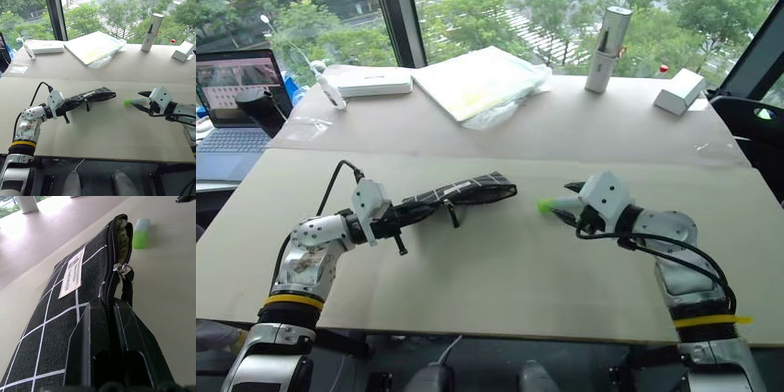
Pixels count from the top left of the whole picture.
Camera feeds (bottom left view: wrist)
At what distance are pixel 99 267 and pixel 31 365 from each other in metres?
0.083

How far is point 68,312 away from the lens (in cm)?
12.2

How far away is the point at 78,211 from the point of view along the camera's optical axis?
48.4 cm

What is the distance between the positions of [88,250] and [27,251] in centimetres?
21.5

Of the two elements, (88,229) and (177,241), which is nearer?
(177,241)

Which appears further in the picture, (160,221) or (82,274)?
(160,221)

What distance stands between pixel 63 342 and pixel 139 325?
0.056 meters

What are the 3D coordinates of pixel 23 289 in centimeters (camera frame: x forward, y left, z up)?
(23.2, 10.2, 0.5)

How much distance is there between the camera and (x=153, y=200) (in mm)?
467

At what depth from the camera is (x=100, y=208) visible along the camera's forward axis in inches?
18.71

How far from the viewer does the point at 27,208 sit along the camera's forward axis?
21.61 inches

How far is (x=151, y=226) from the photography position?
333 millimetres

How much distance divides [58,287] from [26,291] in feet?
0.296

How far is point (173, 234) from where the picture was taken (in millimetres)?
296

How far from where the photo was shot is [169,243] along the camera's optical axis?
27.4cm

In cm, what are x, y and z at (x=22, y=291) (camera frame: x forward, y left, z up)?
(22.9, 10.2, 0.3)

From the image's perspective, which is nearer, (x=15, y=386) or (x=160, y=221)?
(x=15, y=386)

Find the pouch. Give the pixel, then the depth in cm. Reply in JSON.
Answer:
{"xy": [52, 322], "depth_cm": 12.8}
